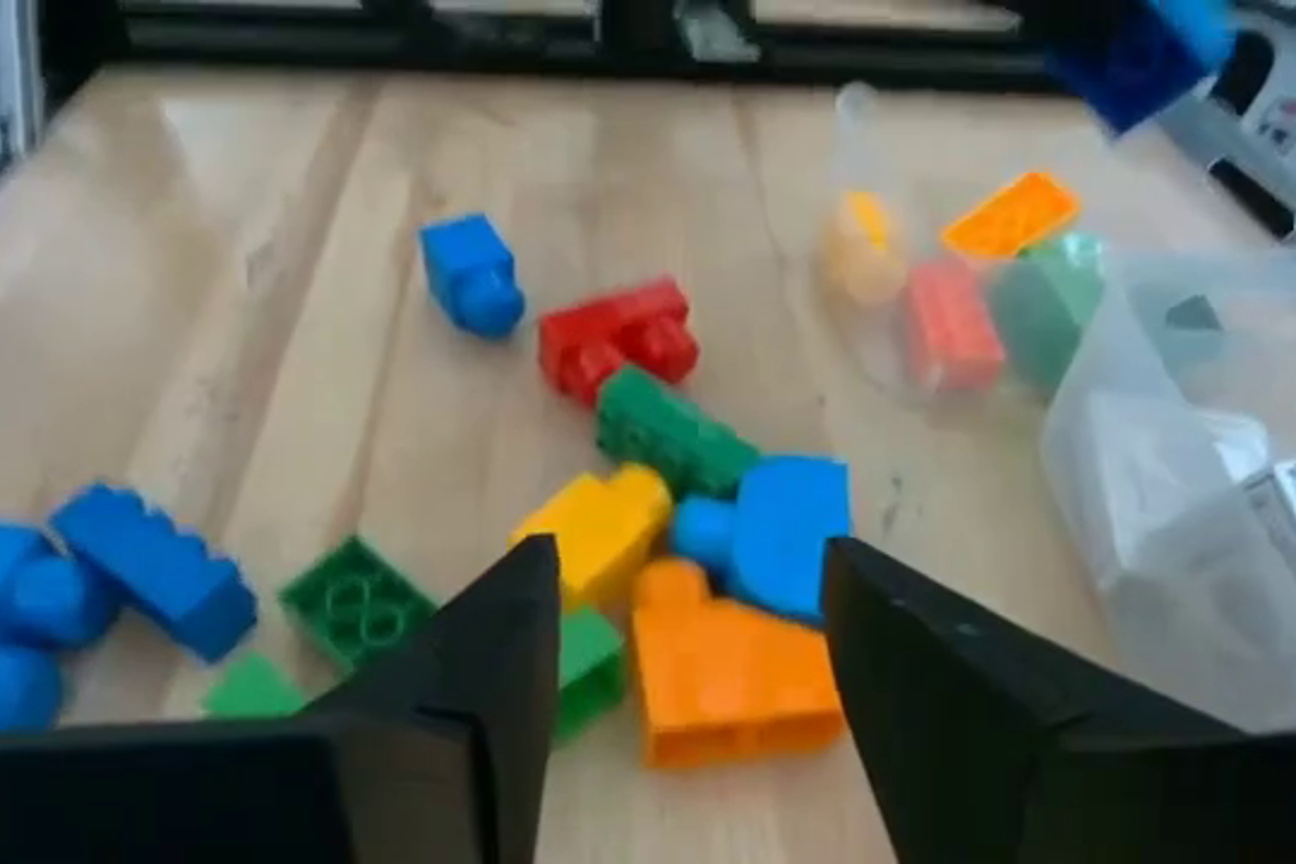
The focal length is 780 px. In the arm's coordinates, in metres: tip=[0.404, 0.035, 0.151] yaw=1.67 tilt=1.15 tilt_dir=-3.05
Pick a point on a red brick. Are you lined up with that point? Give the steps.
Red brick: at (620, 337)
Spot straight below the gripper: below the picture
Gap right in the picture: about -0.012 m
Gap up in the picture: about 0.192 m
Picture right, in the arm's axes = (cos(yaw), sin(yaw)) = (cos(1.67), sin(1.67)) = (-0.099, 0.995)
Picture up, in the arm's axes = (-sin(yaw), cos(yaw)) = (-0.995, -0.099)
Move = gap right * picture right + gap up * picture up = -0.012 * (-0.099, 0.995) + 0.192 * (-0.995, -0.099) = (-0.190, -0.031) m
New position = tip + move = (0.404, 0.035) + (-0.190, -0.031) = (0.214, 0.004) m
Distance to move = sqrt((-0.190)^2 + (-0.031)^2) = 0.193 m
Lined up (within 0.02 m)? 0.193 >= 0.02, so no
